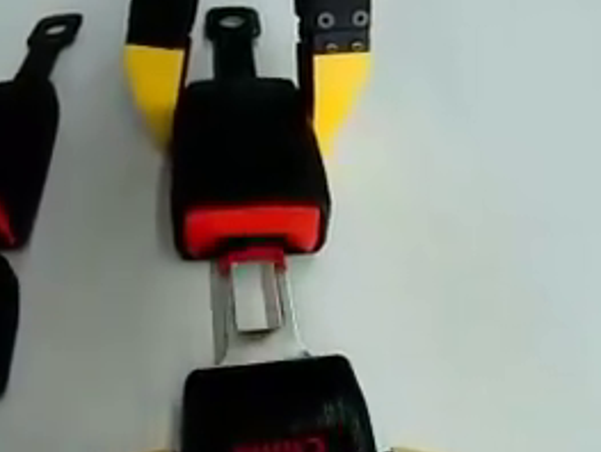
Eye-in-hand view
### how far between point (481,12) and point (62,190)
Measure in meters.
roughly 0.288 meters

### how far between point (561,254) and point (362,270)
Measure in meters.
roughly 0.095 meters

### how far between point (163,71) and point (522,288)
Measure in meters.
roughly 0.157 meters

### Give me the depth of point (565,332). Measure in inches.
Depth: 6.7 inches.

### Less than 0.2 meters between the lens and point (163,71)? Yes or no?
yes

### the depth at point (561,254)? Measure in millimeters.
It's roughly 192 millimeters from the lens.

